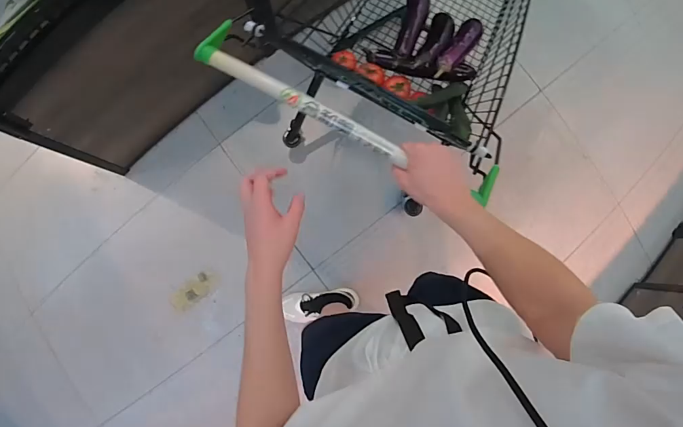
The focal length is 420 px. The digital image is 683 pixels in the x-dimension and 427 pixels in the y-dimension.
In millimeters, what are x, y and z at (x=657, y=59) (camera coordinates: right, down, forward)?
(1512, -741, 1473)

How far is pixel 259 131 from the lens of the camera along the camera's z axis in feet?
4.90

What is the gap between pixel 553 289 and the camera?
0.42 m

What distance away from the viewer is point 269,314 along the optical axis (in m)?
0.49

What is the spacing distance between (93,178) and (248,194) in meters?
1.25

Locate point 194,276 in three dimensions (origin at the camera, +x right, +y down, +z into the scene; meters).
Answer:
(-0.549, 0.234, 1.488)

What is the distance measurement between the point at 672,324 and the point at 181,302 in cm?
153.2

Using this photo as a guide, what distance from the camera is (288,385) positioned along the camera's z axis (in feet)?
1.49

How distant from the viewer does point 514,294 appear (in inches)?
17.80

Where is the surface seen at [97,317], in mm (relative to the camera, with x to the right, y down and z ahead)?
(-950, 405, 1399)

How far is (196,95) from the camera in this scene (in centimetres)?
143.1

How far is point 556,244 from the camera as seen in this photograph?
1483 mm

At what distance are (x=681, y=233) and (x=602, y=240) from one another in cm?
45.8

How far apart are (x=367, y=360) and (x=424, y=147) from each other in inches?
12.19

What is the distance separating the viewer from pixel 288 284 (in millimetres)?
1434

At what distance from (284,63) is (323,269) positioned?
761 mm

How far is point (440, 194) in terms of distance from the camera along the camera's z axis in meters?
0.58

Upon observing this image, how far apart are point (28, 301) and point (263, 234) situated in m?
1.41
